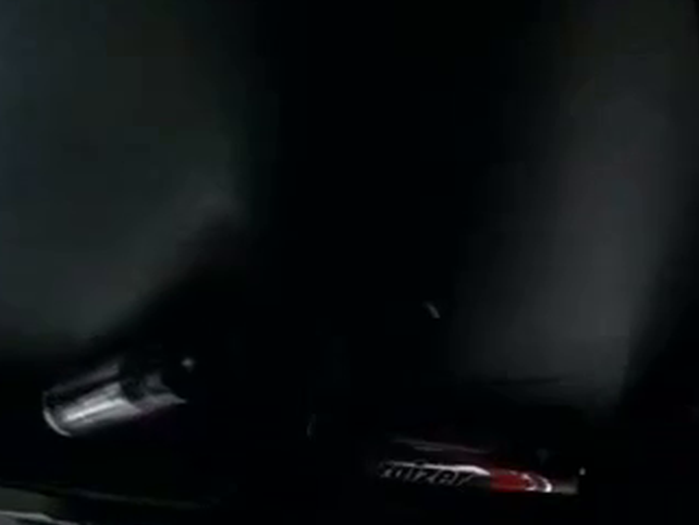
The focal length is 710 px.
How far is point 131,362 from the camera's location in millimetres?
112

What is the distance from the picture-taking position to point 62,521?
0.422 ft

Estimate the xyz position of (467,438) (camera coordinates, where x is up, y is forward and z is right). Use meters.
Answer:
(-0.028, 0.109, 0.019)

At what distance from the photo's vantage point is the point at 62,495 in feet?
0.429

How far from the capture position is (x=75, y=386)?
119mm

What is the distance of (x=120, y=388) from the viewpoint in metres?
0.114

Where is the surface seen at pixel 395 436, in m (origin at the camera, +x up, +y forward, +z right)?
(-0.028, 0.113, 0.008)

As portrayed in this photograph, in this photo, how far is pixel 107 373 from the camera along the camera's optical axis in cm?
11.5

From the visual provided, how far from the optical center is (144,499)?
0.128m

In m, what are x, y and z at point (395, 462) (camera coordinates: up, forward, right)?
(-0.033, 0.112, 0.008)

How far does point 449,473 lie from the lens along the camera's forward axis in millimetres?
111

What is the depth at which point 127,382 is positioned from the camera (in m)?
0.113
